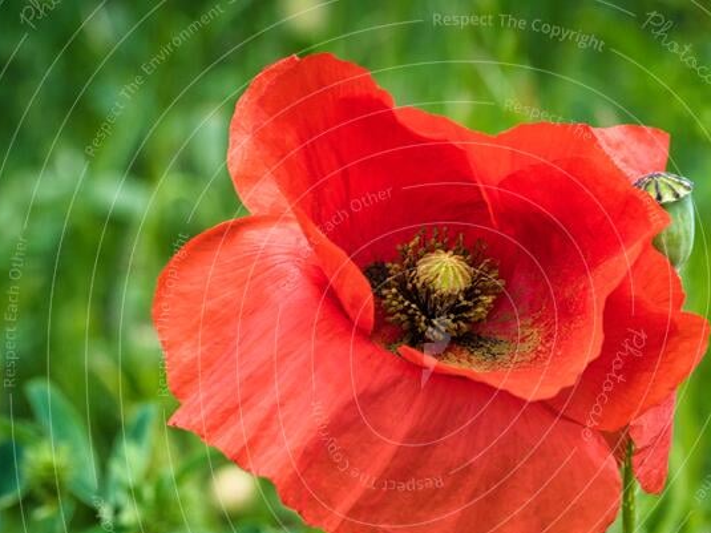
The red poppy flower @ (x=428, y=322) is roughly 7 centimetres across.
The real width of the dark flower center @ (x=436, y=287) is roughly 2 centimetres.
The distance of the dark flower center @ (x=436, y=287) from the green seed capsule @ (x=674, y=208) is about 4 centimetres.
